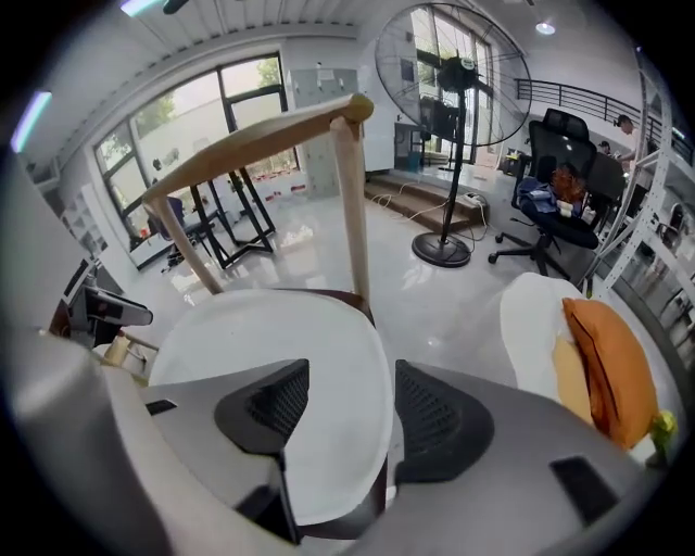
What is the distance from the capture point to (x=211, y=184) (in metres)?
1.106

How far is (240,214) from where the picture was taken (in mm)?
2476

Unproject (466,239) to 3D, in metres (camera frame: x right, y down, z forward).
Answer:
(0.992, -0.333, 1.224)

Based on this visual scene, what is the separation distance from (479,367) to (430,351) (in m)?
0.220

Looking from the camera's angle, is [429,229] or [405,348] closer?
[405,348]

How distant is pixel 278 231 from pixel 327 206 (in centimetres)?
81.8

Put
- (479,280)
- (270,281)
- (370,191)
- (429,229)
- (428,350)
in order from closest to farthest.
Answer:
(428,350)
(479,280)
(270,281)
(429,229)
(370,191)

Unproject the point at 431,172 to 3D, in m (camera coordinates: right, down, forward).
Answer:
(1.341, -1.753, 2.288)

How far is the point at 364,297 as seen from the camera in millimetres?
286

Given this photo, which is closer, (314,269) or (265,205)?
(314,269)

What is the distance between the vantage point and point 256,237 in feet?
5.114

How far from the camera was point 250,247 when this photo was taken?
1.419m

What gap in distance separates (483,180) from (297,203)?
2905mm

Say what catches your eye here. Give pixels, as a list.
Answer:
- floor fan [445,118]
- office chair [563,147]

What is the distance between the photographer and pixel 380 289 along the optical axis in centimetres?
91.5

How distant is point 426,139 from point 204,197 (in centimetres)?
446.4

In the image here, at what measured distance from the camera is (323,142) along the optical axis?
79.99 inches

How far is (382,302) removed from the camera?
2.763 ft
